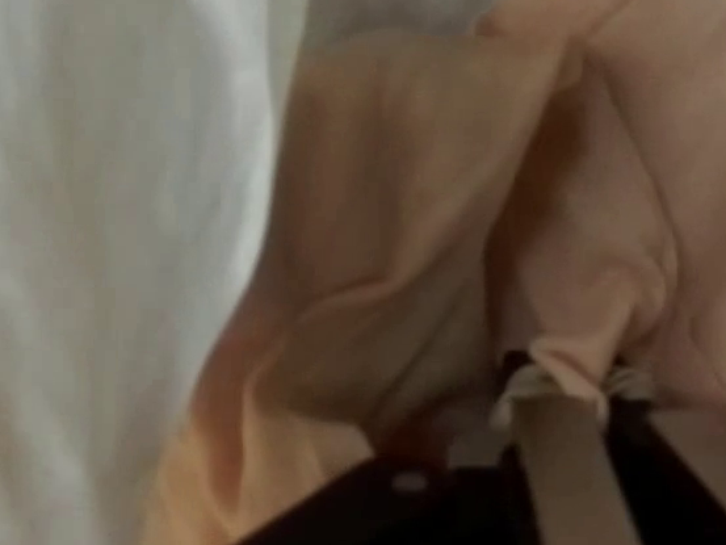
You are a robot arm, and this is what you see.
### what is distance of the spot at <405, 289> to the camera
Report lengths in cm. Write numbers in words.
sixteen centimetres

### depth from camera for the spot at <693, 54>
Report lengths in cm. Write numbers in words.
sixteen centimetres

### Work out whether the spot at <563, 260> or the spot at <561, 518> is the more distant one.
the spot at <563, 260>

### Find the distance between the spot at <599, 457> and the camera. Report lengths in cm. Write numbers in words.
thirteen centimetres

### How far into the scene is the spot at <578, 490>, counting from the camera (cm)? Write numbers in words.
twelve centimetres

